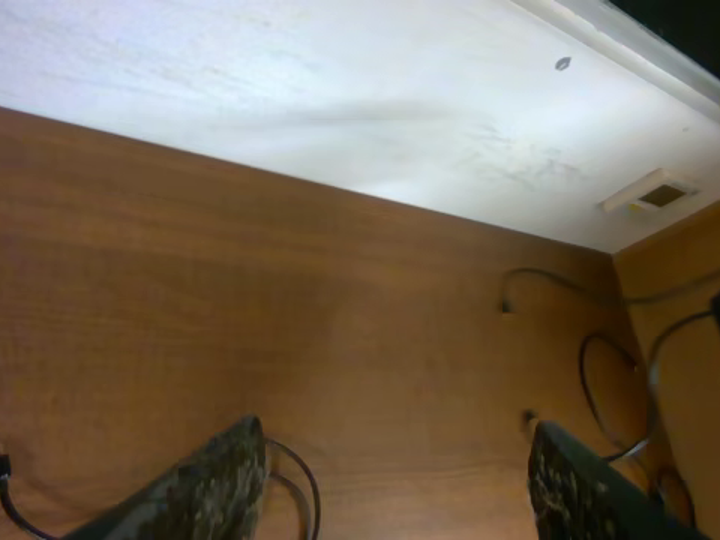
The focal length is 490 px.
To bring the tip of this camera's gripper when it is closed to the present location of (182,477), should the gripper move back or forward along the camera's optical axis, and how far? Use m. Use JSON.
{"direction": "back", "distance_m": 0.024}

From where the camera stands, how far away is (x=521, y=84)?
578 millimetres

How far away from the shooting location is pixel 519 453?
71.2 cm

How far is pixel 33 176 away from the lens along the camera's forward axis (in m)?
0.55

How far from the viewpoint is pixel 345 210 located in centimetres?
74.2

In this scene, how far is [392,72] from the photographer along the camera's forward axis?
551 mm

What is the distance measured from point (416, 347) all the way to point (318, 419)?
186 mm

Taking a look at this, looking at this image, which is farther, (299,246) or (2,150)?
(299,246)

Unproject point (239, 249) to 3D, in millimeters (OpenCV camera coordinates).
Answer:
(-150, -26, 632)

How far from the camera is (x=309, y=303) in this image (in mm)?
648

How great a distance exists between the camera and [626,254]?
1.06m

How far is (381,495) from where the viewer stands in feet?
1.93

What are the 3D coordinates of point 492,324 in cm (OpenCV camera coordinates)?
(22.2, 9.1, 79.6)

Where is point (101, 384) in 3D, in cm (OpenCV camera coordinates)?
(-25.2, 11.3, 50.1)

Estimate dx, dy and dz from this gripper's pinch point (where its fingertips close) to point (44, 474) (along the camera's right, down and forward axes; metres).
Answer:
(-0.284, 0.146, 0.357)

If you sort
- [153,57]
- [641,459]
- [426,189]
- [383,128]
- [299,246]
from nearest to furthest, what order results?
1. [153,57]
2. [383,128]
3. [299,246]
4. [426,189]
5. [641,459]

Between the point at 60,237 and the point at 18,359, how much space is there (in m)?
0.13

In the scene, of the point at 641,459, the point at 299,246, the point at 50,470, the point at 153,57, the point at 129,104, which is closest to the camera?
the point at 50,470

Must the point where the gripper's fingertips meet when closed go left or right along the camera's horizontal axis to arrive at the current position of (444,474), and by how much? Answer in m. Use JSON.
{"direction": "right", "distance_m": 0.105}

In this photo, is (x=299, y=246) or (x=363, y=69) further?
(x=299, y=246)

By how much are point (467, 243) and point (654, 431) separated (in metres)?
0.53

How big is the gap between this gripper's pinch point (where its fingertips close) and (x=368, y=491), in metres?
0.54

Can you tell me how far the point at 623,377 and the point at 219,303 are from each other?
2.543 feet

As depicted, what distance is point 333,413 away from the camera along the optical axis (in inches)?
23.69

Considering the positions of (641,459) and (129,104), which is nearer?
(129,104)

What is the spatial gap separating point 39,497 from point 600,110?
0.75 m

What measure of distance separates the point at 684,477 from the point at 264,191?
929 millimetres
